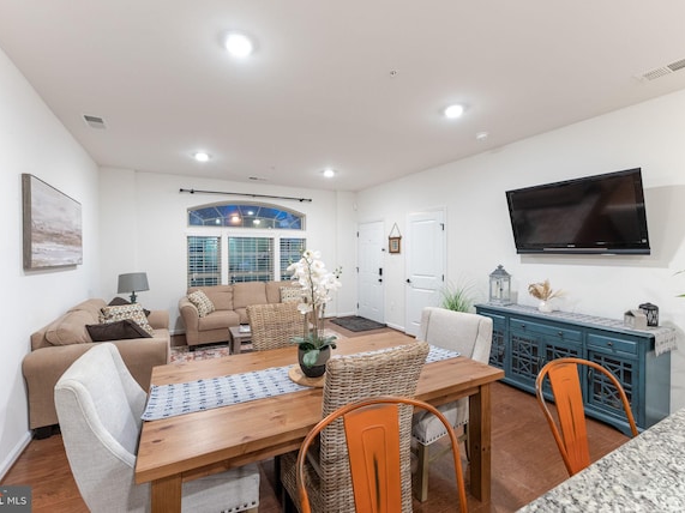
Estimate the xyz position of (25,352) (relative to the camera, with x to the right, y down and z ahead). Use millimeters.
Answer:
(-2301, 700, 2248)

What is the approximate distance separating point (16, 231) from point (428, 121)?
344cm

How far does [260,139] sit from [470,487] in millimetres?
3549

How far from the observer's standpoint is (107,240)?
4.64m

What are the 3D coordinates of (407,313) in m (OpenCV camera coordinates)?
(1.07, 0.95, 5.37)

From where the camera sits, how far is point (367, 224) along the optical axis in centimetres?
638

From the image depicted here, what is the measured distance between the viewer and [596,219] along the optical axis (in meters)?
2.93

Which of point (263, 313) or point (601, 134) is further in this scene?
point (601, 134)

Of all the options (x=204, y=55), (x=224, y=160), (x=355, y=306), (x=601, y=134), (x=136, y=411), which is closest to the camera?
(x=136, y=411)

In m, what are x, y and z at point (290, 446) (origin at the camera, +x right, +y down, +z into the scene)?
(-0.20, 0.74, 1.24)

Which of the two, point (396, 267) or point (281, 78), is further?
point (396, 267)

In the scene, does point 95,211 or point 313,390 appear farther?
point 95,211

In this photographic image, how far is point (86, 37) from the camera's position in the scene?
73.4 inches

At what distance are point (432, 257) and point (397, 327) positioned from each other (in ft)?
5.02

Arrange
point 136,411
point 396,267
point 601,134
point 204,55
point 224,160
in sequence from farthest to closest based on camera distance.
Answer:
point 396,267 > point 224,160 > point 601,134 > point 204,55 > point 136,411

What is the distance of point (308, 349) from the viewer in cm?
165

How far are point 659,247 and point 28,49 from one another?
4.82 meters

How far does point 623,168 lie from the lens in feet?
9.53

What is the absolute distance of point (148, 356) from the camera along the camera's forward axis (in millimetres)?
2574

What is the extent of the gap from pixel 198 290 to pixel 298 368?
387 centimetres

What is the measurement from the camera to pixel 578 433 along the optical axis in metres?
1.10

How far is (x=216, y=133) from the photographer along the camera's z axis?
337 centimetres

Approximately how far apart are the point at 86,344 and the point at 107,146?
8.30 ft
